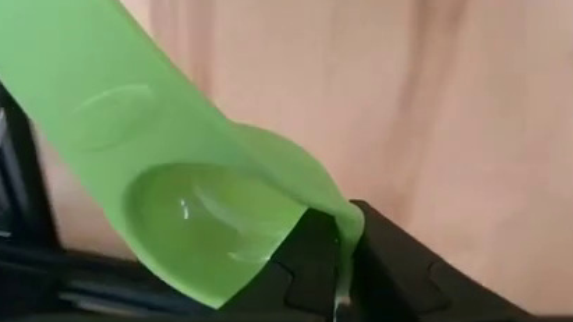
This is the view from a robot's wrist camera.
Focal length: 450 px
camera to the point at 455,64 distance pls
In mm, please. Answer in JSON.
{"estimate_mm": 136}
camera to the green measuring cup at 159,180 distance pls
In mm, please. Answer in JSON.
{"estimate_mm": 95}
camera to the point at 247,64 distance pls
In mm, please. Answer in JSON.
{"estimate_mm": 149}
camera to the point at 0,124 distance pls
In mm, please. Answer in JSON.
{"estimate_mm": 198}
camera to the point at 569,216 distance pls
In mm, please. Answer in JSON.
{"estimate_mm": 154}
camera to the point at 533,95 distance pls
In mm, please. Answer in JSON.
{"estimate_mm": 136}
